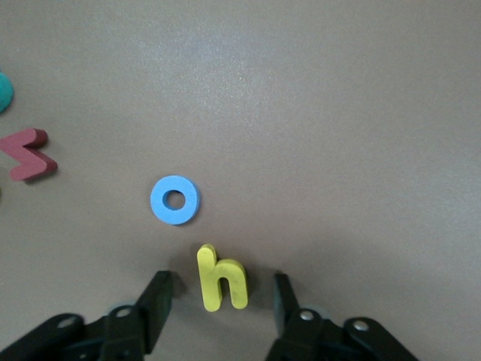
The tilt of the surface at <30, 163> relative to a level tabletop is 1°.
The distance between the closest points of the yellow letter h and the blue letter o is 1.5 centimetres.
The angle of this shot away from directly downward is 4°.
